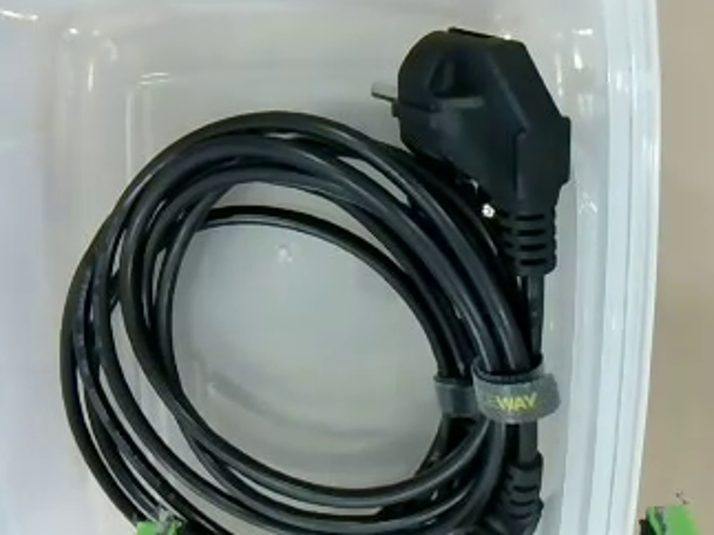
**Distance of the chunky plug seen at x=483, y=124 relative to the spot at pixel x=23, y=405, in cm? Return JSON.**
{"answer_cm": 19.4}

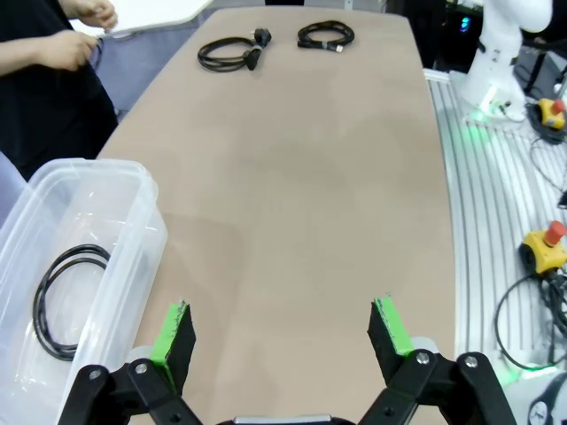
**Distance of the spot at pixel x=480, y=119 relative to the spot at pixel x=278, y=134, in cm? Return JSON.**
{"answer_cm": 58.7}

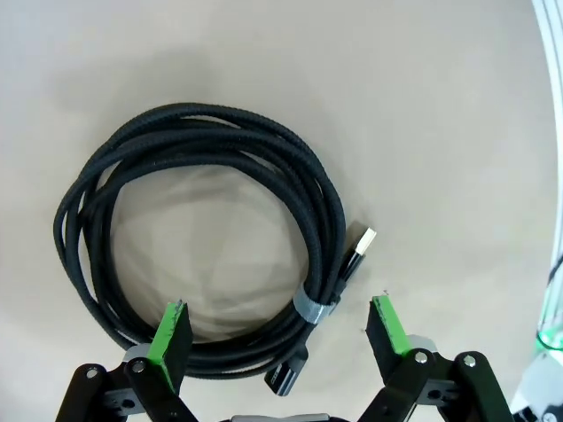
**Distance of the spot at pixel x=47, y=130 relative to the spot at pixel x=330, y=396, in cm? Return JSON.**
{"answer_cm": 22.9}

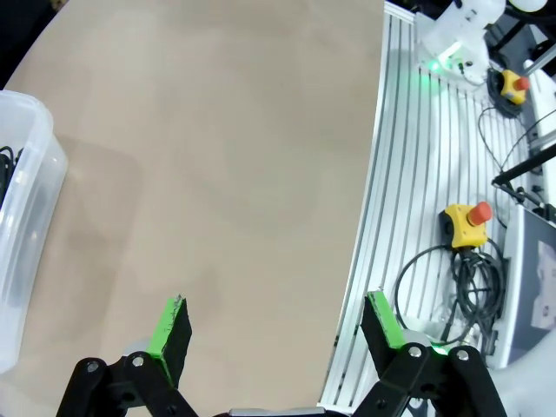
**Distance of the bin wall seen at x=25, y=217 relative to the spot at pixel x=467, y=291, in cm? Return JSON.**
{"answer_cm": 69.9}

